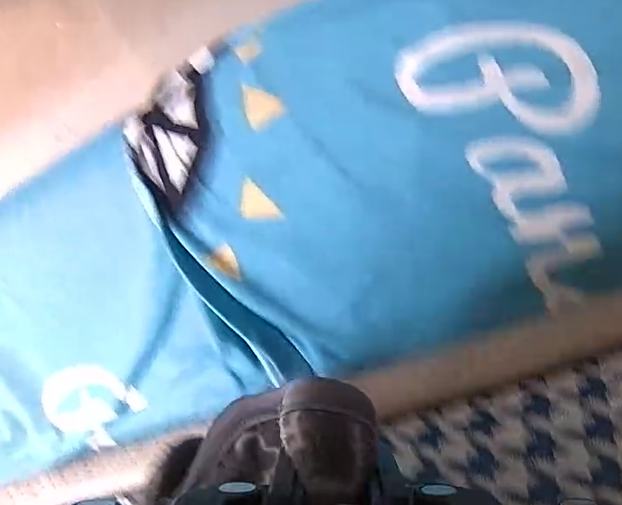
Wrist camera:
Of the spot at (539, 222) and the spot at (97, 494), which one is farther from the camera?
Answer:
the spot at (97, 494)
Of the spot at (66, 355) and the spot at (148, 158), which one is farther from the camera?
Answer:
the spot at (66, 355)
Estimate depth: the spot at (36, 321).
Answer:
about 37.8 cm
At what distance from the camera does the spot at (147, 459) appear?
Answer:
about 36.2 cm
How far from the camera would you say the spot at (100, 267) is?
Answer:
about 35.3 cm
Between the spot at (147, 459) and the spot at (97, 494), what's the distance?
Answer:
about 4.4 cm
